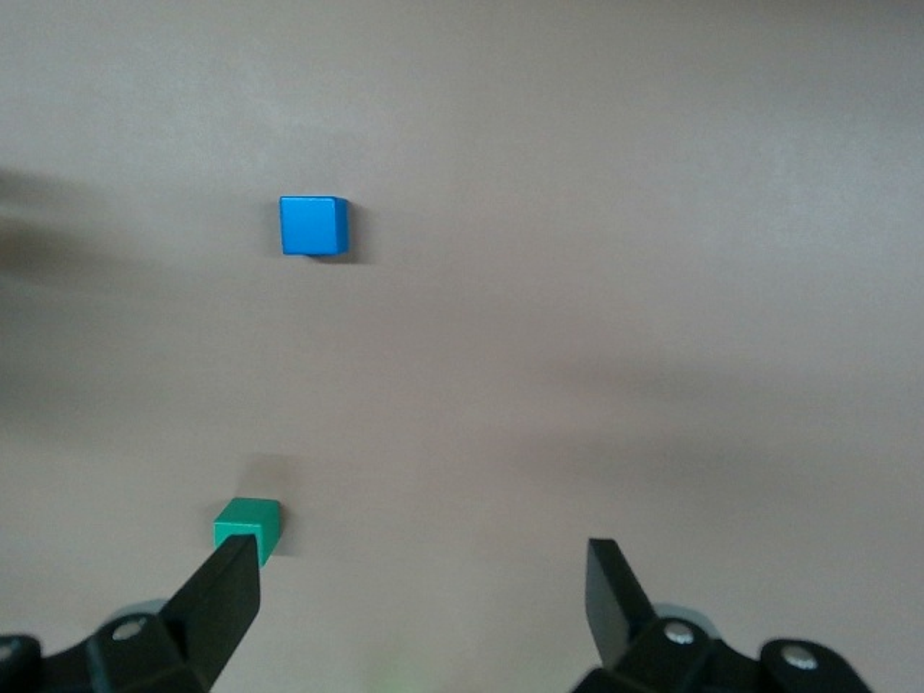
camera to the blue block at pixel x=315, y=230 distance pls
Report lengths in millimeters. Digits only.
481
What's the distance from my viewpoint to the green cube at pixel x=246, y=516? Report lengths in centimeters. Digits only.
56.3
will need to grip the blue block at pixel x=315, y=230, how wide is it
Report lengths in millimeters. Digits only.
55
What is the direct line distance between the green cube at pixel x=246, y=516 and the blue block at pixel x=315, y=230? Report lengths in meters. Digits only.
0.299
